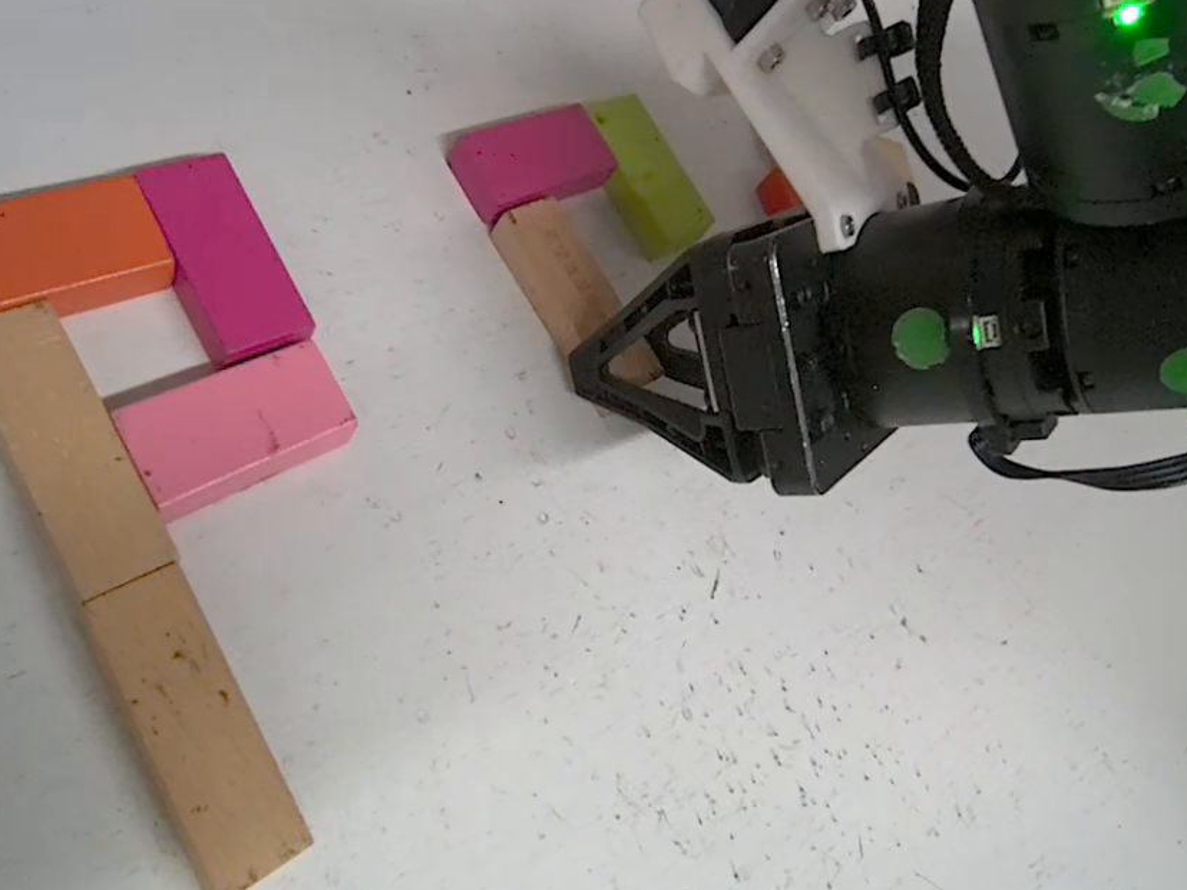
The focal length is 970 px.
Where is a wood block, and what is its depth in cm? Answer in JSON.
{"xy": [221, 787], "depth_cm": 23.2}
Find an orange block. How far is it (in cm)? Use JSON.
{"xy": [68, 250], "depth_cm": 26.3}
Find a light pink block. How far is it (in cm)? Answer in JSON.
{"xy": [260, 417], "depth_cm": 27.0}
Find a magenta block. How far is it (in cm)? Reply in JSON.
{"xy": [526, 161], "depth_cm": 35.3}
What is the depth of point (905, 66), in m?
0.272
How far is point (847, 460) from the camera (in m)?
0.266
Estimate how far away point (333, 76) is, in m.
0.346
